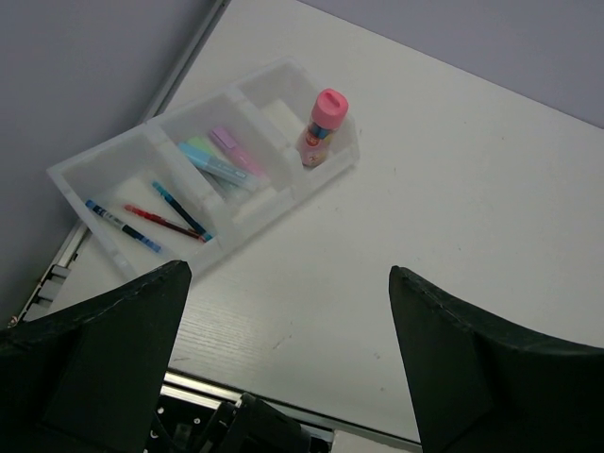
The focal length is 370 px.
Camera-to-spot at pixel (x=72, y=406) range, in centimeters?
7.6 cm

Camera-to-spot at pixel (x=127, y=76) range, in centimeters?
50.3 cm

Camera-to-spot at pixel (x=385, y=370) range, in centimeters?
47.3 cm

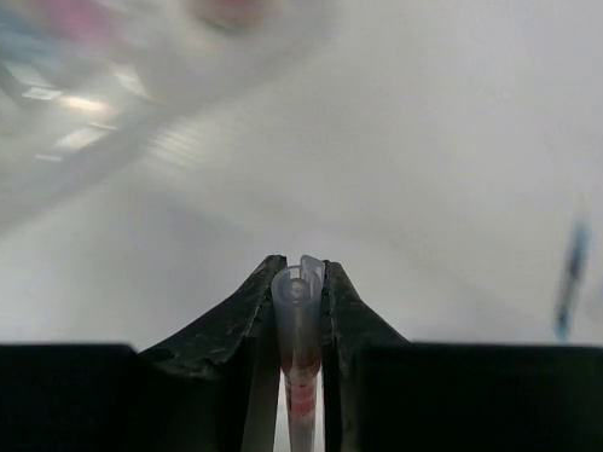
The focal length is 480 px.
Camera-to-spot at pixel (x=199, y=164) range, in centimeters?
33.1 cm

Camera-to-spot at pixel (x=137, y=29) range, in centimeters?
30.0 cm

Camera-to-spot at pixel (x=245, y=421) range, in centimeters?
7.8 cm

